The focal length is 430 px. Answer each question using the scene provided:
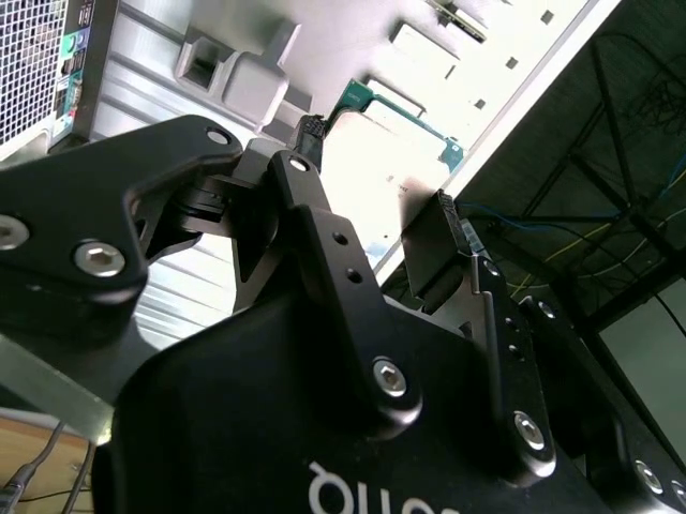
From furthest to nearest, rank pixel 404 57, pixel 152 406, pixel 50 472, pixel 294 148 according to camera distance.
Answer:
pixel 50 472, pixel 404 57, pixel 294 148, pixel 152 406

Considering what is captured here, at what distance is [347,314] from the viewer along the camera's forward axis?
0.243 feet

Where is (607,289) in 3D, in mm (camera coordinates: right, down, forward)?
(1015, 130, 1604)

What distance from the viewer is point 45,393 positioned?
0.06m

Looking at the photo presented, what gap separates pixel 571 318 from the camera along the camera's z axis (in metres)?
1.39

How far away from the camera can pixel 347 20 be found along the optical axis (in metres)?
0.33

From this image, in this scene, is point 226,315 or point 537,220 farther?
point 537,220

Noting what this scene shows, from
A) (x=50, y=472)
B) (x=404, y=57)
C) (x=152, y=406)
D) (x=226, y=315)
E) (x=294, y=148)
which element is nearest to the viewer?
(x=152, y=406)

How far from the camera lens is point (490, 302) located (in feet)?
0.35

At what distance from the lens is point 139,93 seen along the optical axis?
1.204ft

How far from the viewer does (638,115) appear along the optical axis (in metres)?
1.21

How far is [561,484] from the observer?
79 mm

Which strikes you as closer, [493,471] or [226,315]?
[493,471]

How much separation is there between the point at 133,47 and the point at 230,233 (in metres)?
0.32

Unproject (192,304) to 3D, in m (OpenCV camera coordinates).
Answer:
(-0.184, 0.061, 0.527)

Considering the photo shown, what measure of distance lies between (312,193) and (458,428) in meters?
0.06

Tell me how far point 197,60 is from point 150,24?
47 millimetres

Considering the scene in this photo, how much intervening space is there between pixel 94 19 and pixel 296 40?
0.15 metres

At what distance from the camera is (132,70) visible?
355 millimetres

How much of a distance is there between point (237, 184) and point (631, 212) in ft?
3.77

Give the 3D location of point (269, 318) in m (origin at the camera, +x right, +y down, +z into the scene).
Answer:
(-0.013, 0.011, 0.077)

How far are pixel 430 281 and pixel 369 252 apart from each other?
34mm

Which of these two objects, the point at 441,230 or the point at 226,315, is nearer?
the point at 441,230
